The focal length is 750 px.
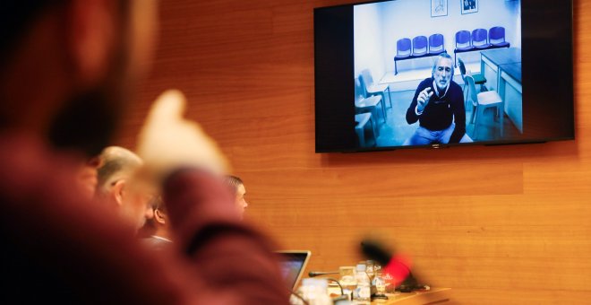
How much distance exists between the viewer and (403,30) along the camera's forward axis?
5199 mm

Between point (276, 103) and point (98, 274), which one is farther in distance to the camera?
point (276, 103)

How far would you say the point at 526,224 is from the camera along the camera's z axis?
4840 millimetres

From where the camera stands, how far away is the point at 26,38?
340 millimetres

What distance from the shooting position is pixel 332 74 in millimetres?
5348

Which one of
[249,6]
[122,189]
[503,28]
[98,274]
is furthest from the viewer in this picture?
[249,6]

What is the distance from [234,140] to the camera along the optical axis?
5742 mm

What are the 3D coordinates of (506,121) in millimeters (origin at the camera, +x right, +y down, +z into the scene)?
(1385, -203, 4902)

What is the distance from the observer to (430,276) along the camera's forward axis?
503 cm

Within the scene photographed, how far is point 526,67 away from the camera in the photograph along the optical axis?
4.85m

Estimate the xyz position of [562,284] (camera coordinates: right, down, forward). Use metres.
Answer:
(1.69, 0.84, 4.72)

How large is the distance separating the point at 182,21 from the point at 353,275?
2803 mm

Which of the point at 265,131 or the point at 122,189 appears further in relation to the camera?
the point at 265,131

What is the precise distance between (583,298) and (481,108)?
1.36m

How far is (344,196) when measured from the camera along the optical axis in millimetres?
5352

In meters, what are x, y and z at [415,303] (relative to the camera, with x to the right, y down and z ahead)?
(0.67, 0.84, 4.18)

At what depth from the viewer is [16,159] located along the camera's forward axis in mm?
313

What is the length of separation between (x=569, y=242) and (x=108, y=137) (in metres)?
4.76

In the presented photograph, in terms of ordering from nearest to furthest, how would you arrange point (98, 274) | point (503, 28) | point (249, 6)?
point (98, 274) < point (503, 28) < point (249, 6)

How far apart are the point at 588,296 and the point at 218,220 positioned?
15.3 feet

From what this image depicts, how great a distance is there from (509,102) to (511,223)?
31.2 inches

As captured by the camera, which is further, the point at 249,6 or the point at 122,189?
the point at 249,6

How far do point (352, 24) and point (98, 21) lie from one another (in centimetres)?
506
